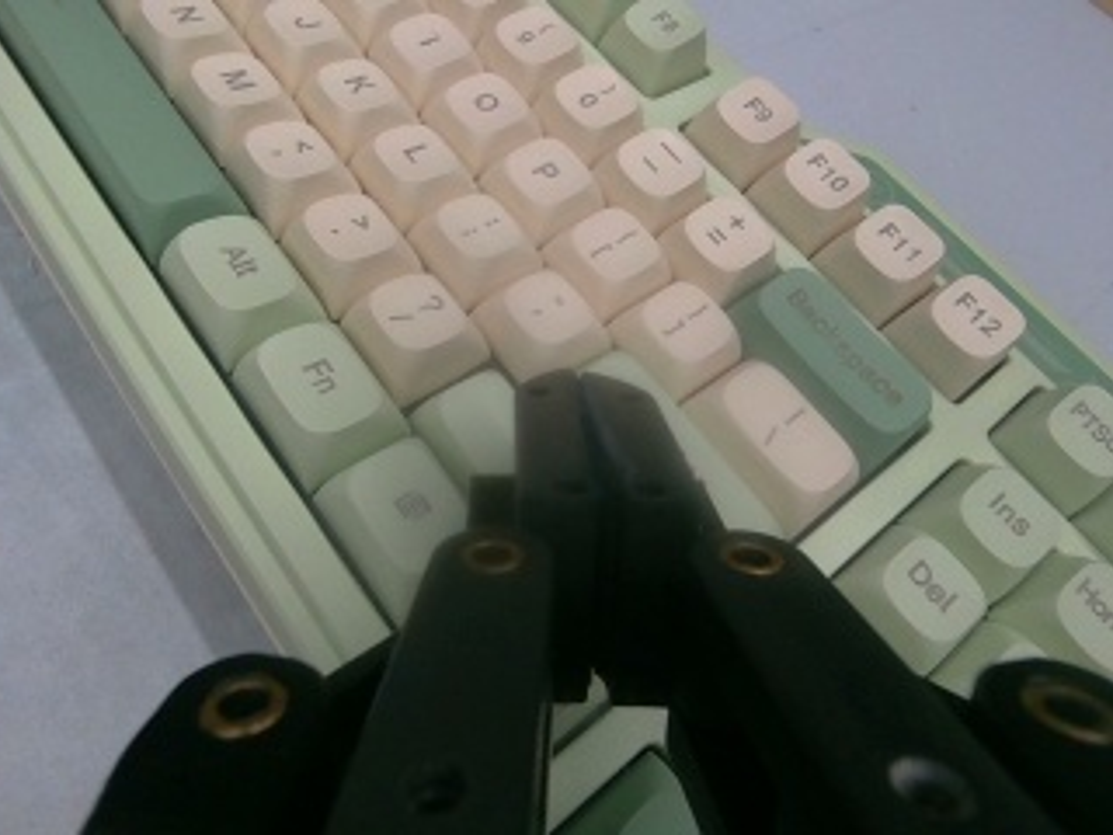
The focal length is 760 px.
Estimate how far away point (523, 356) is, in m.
0.119
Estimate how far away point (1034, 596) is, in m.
0.115
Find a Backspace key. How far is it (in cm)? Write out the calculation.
Pixel: (839, 360)
Edges: (769, 283), (903, 448)
Size in the image = √((903 - 769)² + (448 - 283)²) = 213 px
Actual size ≈ 3.5 cm
Distance = focal length · actual size / size in the image = 760 · 3.5 / 213 = 12.5 cm
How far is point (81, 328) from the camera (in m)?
0.134
